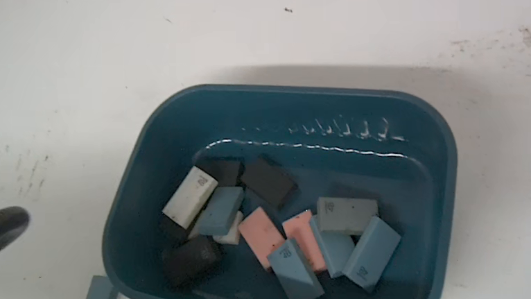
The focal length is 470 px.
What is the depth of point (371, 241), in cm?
32.8
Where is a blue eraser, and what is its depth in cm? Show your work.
Location: (378, 241)
Endpoints: (355, 283), (388, 225)
Apparent span = √((388 − 355)² + (283 − 225)²) = 67 px
Physical span ≈ 4.4 cm
Depth = focal length × physical span ÷ apparent span = 470 × 4.4 ÷ 67 = 30.9 cm
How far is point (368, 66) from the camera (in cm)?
41.9
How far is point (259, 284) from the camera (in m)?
0.36
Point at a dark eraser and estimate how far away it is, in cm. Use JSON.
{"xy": [267, 180], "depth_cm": 38.7}
